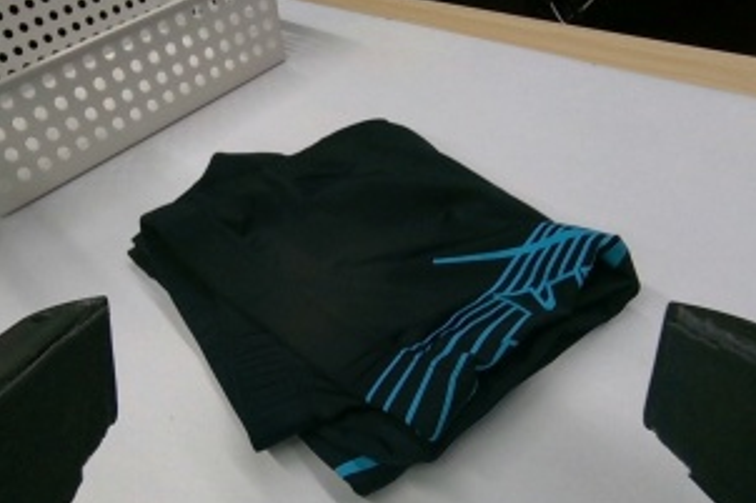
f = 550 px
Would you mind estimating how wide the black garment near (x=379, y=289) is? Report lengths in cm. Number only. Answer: 16.4
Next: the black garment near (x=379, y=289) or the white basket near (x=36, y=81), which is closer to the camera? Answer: black garment
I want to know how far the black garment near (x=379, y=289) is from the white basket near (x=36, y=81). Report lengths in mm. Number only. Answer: 266
